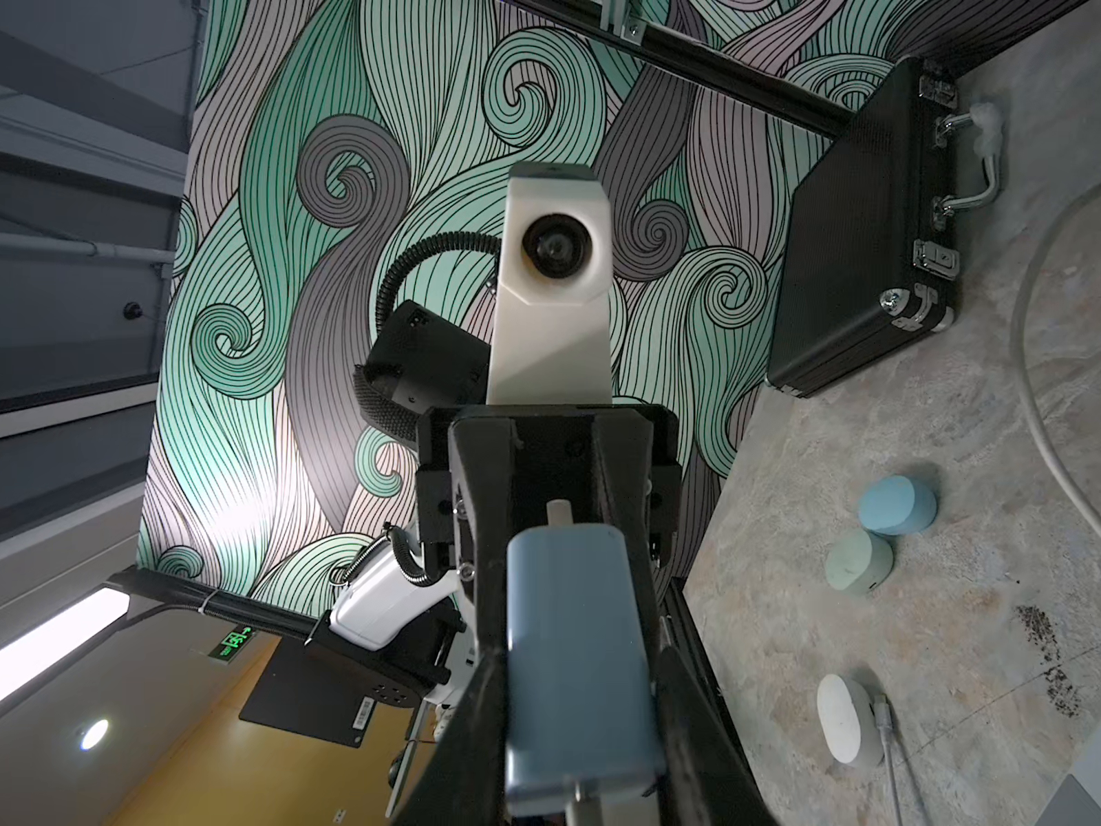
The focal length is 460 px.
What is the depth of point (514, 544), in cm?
9.8
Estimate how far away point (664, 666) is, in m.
0.086
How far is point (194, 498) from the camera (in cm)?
84.1
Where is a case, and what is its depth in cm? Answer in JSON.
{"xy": [577, 665], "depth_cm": 8.3}
